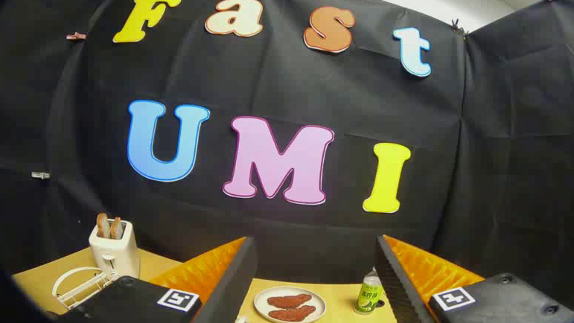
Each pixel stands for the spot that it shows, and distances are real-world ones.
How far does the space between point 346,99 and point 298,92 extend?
173 millimetres

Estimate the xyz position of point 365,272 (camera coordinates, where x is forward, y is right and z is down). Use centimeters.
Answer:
(84.5, 29.1, 51.3)

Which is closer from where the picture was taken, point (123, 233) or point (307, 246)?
point (123, 233)

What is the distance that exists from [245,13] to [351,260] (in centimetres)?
115.8

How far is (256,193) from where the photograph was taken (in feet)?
2.656

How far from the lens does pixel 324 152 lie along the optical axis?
82.0 cm

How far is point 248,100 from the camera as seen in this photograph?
79.0cm

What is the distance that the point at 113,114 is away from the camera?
0.746 meters

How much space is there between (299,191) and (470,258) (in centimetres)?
76.4

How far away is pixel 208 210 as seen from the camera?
79.7 centimetres

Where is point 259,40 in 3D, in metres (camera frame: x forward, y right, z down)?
(0.776, -0.113, -0.494)

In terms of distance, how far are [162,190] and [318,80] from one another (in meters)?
0.707

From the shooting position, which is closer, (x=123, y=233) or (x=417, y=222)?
(x=123, y=233)

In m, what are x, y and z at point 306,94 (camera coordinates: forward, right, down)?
(0.805, 0.063, -0.264)

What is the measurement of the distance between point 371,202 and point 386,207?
66mm

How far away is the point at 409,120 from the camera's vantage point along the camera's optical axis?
2.772 ft

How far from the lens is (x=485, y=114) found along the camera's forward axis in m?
0.748

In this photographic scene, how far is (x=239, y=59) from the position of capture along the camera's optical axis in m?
0.778

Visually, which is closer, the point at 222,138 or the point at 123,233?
the point at 123,233

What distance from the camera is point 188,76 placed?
767 mm

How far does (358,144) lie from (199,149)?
1.795 feet
